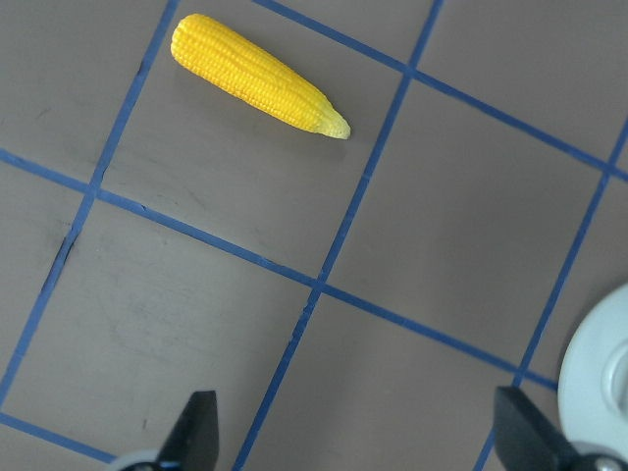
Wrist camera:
The surface at 599,116 is it farther from camera than the surface at 264,66?

Yep

Report the depth value at the surface at 408,343. I need it in centimeters. Just the number.

47.6

From the camera, how far is the surface at 185,99? I need it in centimeters. Just the number.

44.5

